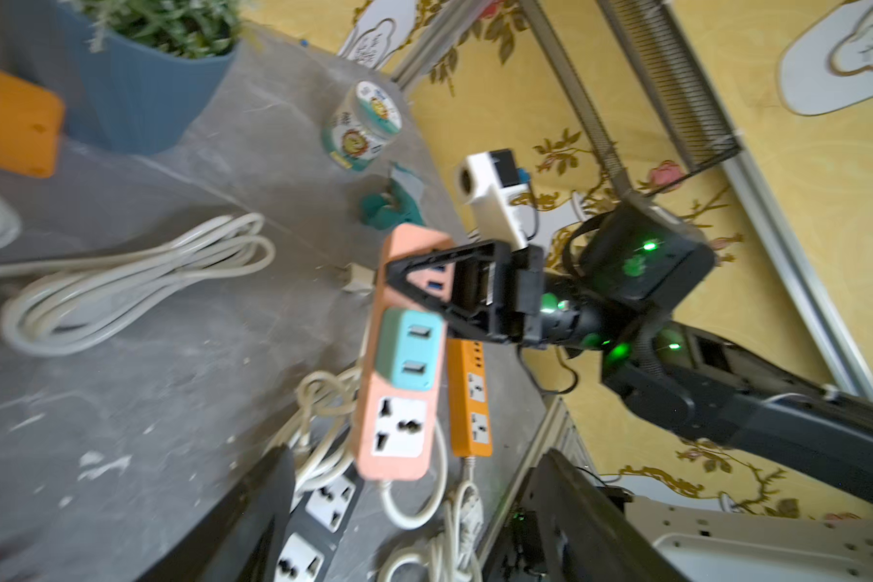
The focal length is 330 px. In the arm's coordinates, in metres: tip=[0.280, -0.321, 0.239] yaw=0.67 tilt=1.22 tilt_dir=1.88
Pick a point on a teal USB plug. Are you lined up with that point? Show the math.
Teal USB plug: pixel (408, 356)
Going straight down, the gripper lands at: (186, 498)
Error right in the picture ~ 0.050 m
Error up in the picture ~ 0.061 m
Picture right, in the arm's axes = (cos(yaw), sin(yaw)) = (cos(0.67), sin(0.67)) = (0.784, 0.621)
Picture up, in the arm's axes = (-sin(yaw), cos(yaw)) = (-0.621, 0.784)
Move = error right * picture right + error up * picture up = 0.050 * (0.784, 0.621) + 0.061 * (-0.621, 0.784) = (0.001, 0.079) m
New position = tip + move = (0.280, -0.321) + (0.001, 0.079) = (0.281, -0.242) m
Length of the move = sqrt(0.001**2 + 0.079**2) = 0.079 m
Lined up (within 0.02 m)? 0.079 >= 0.02, so no
